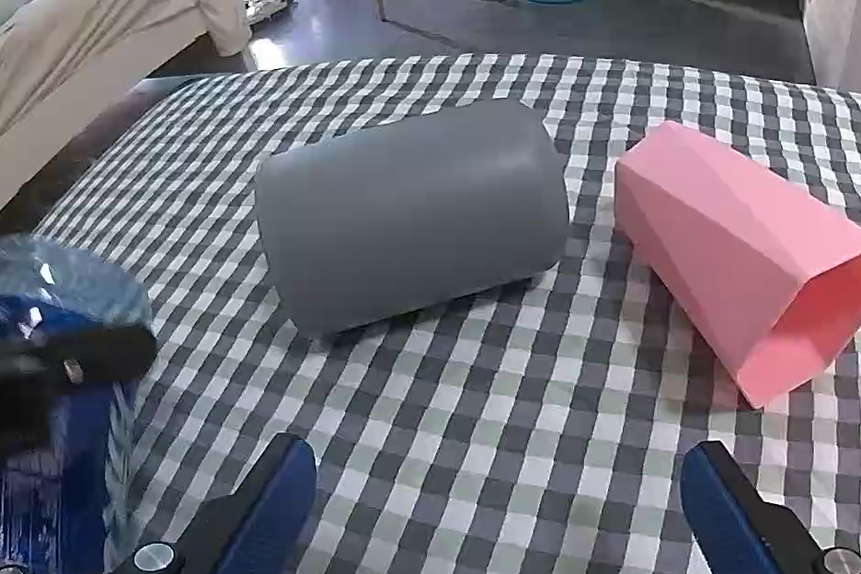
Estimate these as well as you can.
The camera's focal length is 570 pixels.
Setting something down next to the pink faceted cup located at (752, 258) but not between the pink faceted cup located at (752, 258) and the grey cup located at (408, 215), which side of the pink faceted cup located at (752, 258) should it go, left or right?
Right.

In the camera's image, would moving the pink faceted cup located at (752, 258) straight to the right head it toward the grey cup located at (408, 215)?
No.

